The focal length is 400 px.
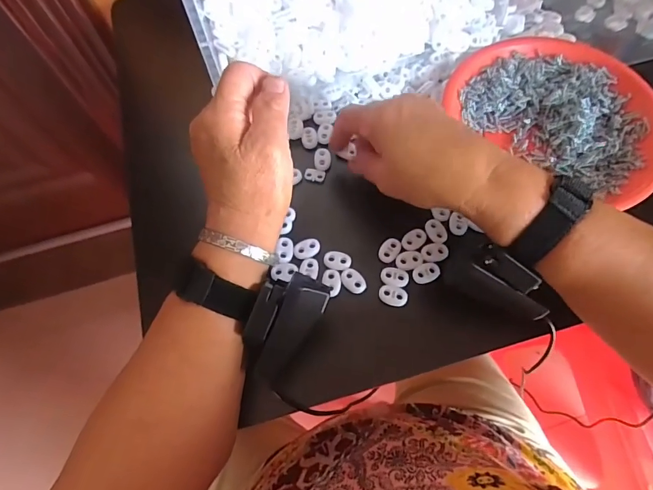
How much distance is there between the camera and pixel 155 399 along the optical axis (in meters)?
0.240

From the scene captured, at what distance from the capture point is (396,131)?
0.904 feet

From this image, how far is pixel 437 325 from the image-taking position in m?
0.331

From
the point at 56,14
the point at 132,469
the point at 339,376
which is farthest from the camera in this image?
the point at 56,14

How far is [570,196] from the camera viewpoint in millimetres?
246

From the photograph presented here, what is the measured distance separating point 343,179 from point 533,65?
8.70 inches

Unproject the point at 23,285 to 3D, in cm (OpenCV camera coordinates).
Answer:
(-97.8, 13.1, 130.7)

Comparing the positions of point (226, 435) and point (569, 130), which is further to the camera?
point (569, 130)

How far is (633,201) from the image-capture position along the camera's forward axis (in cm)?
32.7

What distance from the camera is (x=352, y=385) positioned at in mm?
328

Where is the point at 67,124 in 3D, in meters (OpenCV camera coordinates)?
(-0.603, -0.281, 0.942)

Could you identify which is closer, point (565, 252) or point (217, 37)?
point (565, 252)

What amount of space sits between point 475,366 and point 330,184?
0.354 m

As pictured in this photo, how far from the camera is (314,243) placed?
343 mm

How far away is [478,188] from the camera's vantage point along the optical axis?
257 mm

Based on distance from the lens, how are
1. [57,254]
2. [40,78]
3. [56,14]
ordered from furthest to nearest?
[57,254], [40,78], [56,14]

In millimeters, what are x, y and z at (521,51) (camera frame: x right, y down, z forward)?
(193, -191, 396)

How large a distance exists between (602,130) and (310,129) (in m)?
0.272

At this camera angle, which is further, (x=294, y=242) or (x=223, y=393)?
(x=294, y=242)

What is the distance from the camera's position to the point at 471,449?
0.328 meters

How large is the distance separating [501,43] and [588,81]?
8.9 cm

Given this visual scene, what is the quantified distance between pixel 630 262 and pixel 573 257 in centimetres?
3.0

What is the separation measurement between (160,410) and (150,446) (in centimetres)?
1.9
